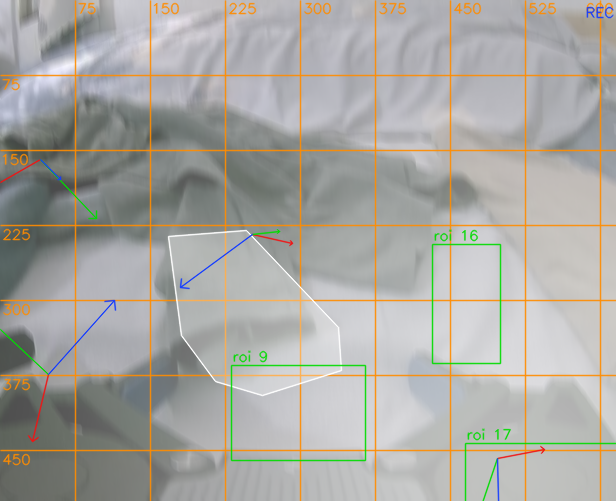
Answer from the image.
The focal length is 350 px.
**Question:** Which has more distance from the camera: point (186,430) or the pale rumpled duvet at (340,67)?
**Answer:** The pale rumpled duvet at (340,67) lies farther out.

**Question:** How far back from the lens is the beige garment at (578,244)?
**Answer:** Estimated at 193 millimeters.

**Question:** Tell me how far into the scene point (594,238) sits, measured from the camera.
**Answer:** That's 208 millimeters.

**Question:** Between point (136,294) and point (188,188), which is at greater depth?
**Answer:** The more distant is point (188,188).

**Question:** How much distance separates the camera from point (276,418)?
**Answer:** It's about 129 millimeters away.

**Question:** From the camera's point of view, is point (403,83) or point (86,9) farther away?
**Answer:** point (86,9)

